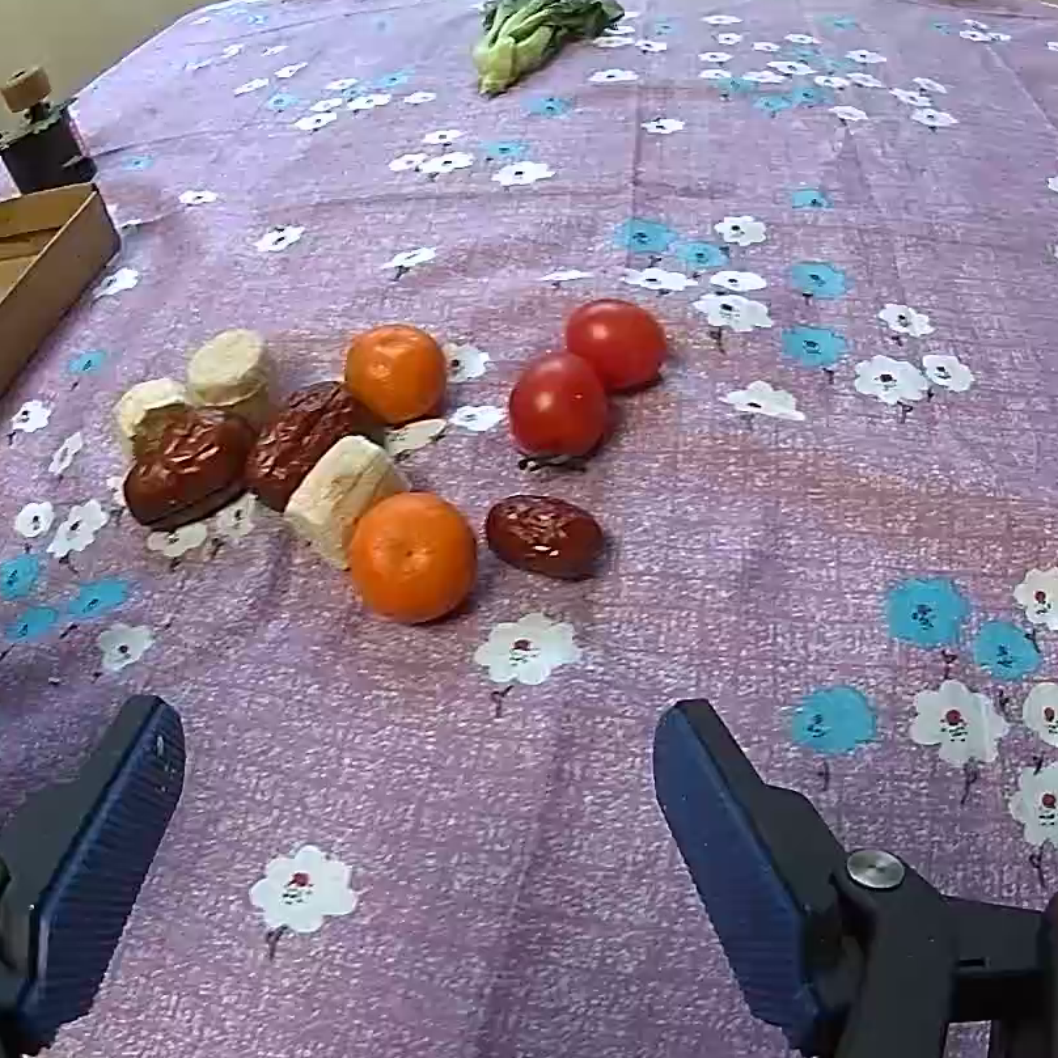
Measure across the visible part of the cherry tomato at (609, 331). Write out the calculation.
Actual size ≈ 3.2 cm
Edges: (582, 305), (656, 376)
Apparent size = √((656 - 582)² + (376 - 305)²) = 103 px
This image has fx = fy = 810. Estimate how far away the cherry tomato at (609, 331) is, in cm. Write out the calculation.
Depth = focal length × actual size / apparent size = 810 × 3.2 / 103 = 25.2 cm
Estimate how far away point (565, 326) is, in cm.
27.7
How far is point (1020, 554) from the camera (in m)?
0.182
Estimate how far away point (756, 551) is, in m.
0.207
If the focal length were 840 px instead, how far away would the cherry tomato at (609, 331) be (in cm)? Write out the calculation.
Depth = focal length × actual size / apparent size = 840 × 3.2 / 103 = 26.1 cm
